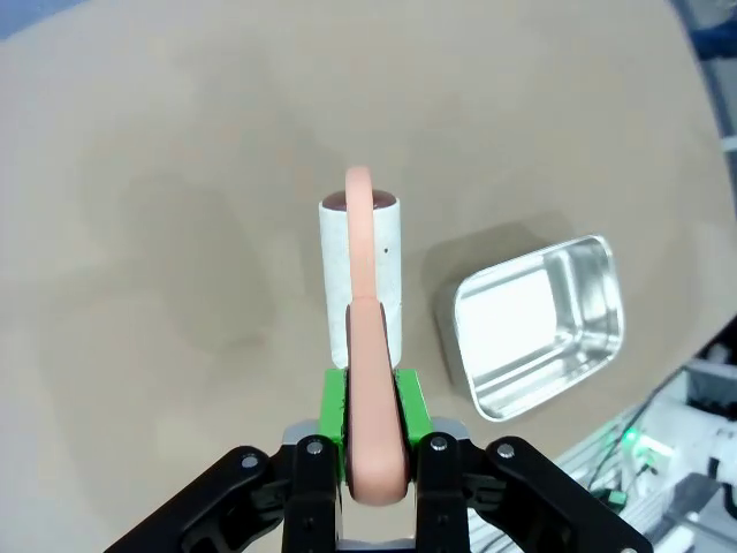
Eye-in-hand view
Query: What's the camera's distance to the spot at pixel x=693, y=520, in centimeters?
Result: 70.1 centimeters.
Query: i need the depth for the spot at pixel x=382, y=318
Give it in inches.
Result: 6.8 inches.
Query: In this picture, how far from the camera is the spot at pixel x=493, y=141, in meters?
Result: 0.384 meters.
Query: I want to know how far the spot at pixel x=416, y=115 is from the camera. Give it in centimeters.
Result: 36.0 centimeters.
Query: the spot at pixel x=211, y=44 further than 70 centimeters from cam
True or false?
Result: False.
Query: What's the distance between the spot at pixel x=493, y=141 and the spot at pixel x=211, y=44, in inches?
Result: 11.0 inches.
